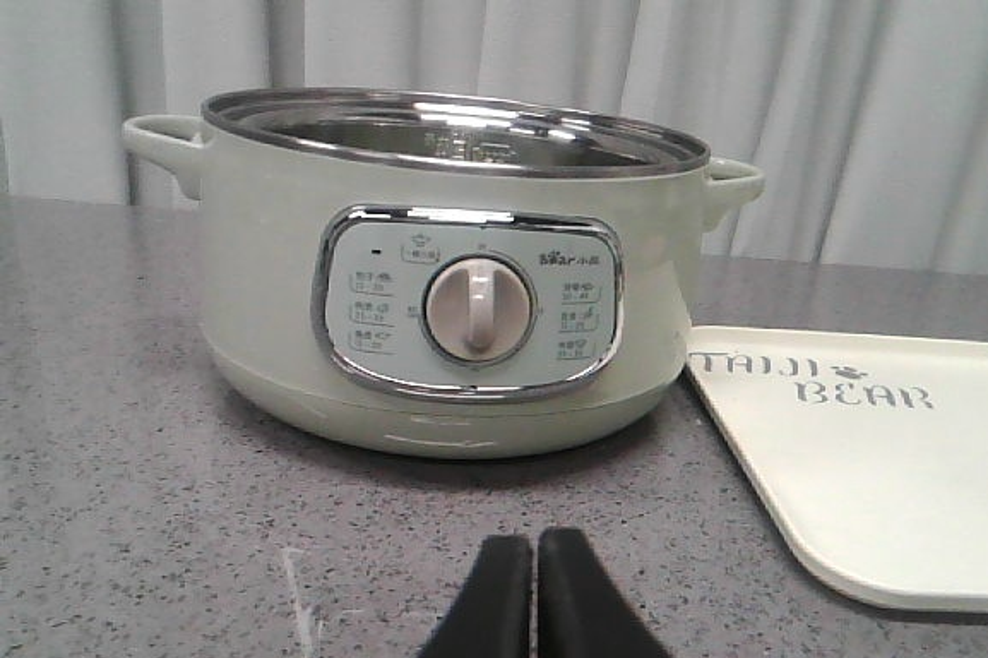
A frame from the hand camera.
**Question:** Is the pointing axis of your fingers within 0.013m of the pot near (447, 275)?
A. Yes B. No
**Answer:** B. No

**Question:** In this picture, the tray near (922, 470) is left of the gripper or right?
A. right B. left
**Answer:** A. right

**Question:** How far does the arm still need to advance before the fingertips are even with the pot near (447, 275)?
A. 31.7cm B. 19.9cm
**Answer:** B. 19.9cm

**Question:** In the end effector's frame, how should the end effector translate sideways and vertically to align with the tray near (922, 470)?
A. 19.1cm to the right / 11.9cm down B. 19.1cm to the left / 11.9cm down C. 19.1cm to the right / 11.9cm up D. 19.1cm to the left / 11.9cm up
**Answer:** A. 19.1cm to the right / 11.9cm down

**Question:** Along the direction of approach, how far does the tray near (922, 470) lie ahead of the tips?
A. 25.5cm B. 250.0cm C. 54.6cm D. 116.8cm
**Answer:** A. 25.5cm

